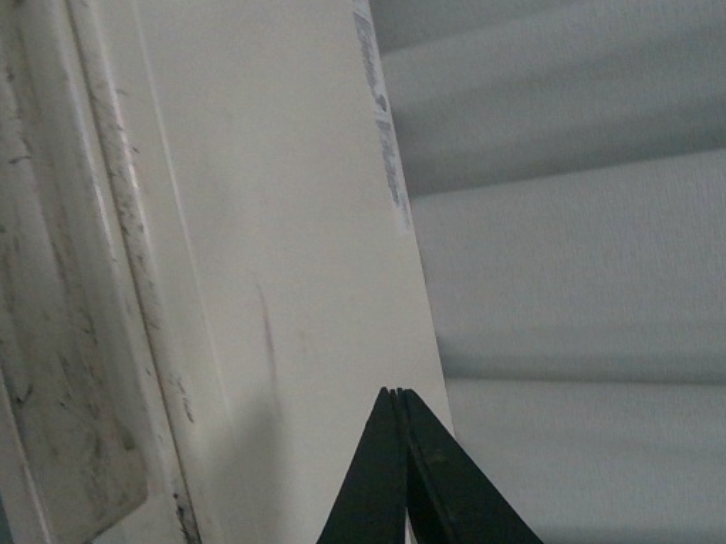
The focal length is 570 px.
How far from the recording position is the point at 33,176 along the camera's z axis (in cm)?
11.3

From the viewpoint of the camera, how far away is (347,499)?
72 mm

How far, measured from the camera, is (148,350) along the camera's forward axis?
0.124 m

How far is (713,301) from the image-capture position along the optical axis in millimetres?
251

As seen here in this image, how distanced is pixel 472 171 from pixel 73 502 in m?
0.248

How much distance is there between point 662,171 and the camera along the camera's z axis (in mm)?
252

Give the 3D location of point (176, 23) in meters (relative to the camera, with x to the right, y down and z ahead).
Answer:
(-0.047, -0.063, 0.140)

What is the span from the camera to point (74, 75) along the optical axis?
0.118 meters

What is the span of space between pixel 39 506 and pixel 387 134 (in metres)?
0.230

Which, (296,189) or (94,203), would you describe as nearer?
(94,203)

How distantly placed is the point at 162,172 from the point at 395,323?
5.93 inches

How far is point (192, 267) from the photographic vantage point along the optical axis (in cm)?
13.1

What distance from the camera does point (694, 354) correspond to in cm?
26.6

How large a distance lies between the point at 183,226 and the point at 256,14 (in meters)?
0.088

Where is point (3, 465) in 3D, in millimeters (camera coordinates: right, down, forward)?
(-69, 37, 103)

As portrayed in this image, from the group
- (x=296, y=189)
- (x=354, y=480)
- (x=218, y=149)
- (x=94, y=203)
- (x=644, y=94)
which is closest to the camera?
(x=354, y=480)

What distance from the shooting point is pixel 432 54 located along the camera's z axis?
0.283 metres

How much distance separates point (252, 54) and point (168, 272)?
84 mm

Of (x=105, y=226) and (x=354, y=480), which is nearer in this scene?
(x=354, y=480)

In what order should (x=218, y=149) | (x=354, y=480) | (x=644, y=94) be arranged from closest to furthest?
1. (x=354, y=480)
2. (x=218, y=149)
3. (x=644, y=94)

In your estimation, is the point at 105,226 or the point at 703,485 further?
the point at 703,485

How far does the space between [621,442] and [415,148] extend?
0.596ft

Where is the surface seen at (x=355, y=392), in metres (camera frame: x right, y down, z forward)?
(-0.003, 0.044, 0.206)
